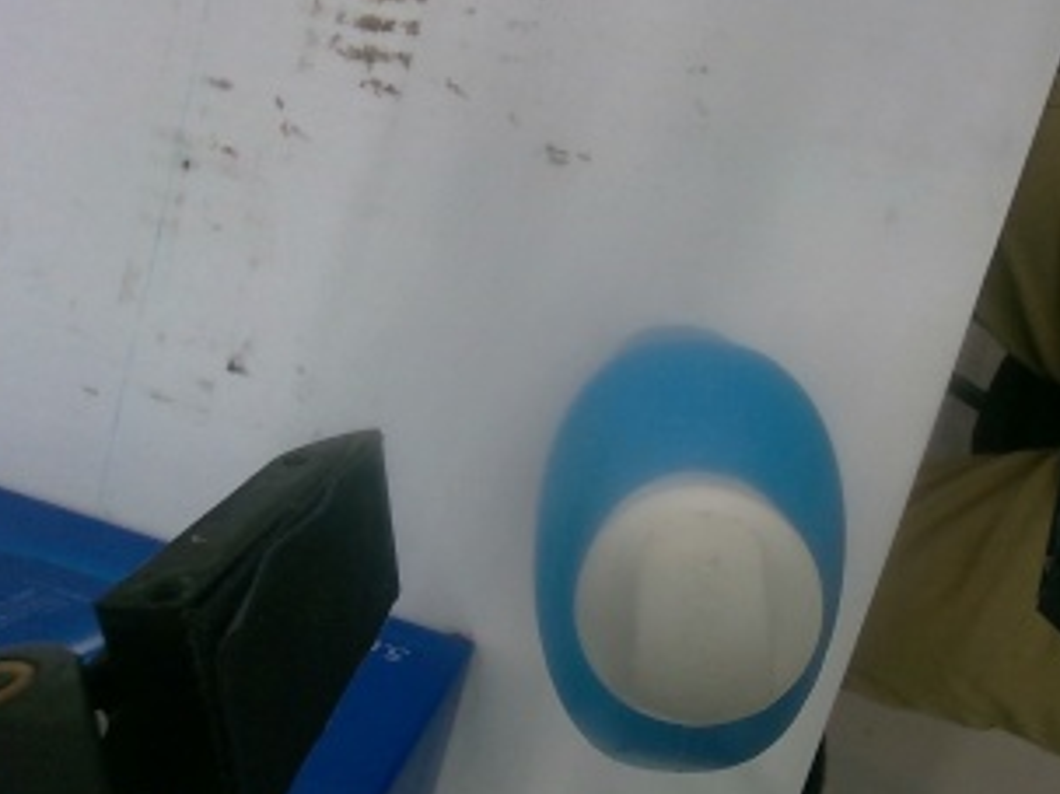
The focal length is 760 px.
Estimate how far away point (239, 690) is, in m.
0.065
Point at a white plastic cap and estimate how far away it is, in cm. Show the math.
Position in the image: (697, 578)
Edge pixels: (699, 477), (699, 725)
Apparent span = 725 − 477 = 248 px
Physical span ≈ 3.3 cm
Distance = focal length × physical span ÷ apparent span = 760 × 3.3 ÷ 248 = 10.1 cm
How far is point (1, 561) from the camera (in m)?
0.242
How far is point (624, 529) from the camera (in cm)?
9.9
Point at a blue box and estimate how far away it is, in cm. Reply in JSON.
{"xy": [8, 561], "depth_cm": 24.3}
